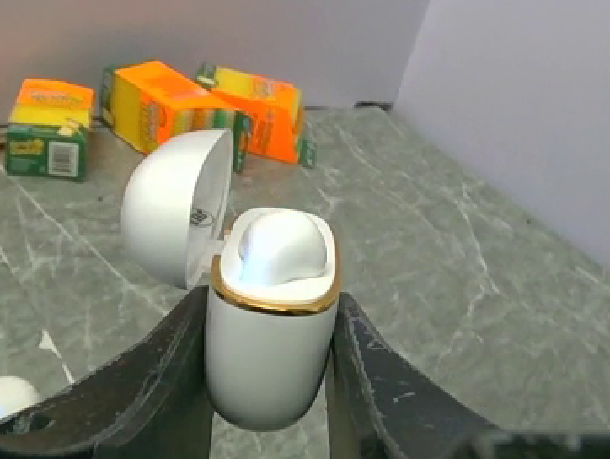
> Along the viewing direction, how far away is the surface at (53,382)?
44.5 centimetres
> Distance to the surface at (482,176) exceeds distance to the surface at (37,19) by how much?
25.5 centimetres
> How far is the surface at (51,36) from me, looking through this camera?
69.6 centimetres
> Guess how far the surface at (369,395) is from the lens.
8.8 centimetres
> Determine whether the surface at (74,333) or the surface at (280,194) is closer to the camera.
The surface at (74,333)
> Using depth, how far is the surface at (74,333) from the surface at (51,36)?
36.5 centimetres
